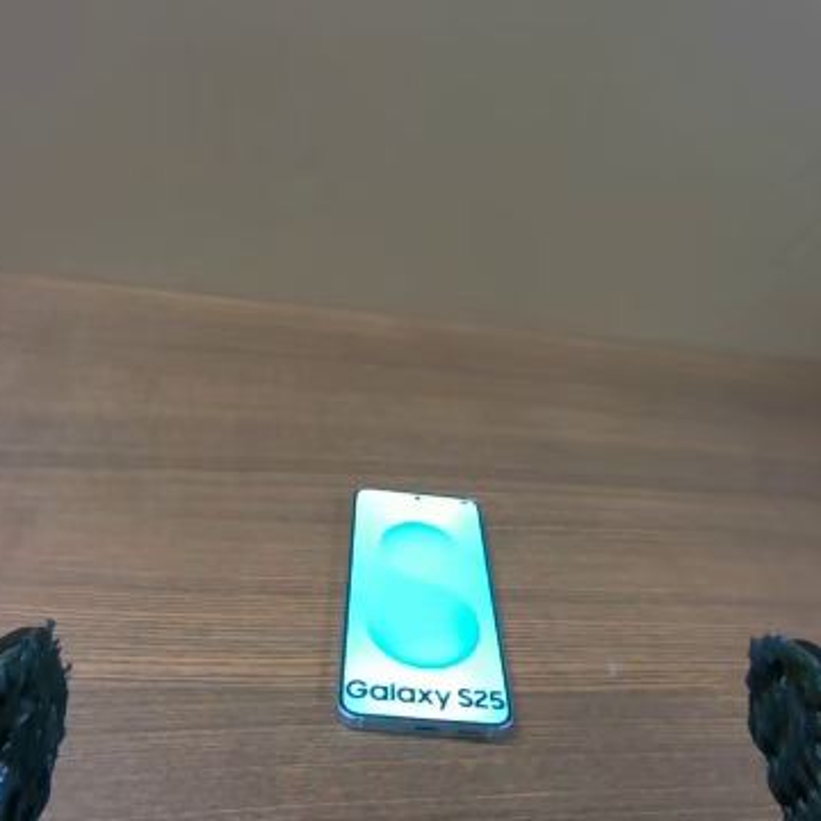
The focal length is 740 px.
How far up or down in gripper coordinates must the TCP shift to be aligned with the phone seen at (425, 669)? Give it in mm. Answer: The gripper's vertical error to the phone seen at (425, 669), expressed in its own frame, is 160 mm down.
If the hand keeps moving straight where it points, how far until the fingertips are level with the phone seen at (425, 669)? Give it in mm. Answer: Projected onto the approach axis, the distance from the fingertips to the phone seen at (425, 669) comes to 159 mm.
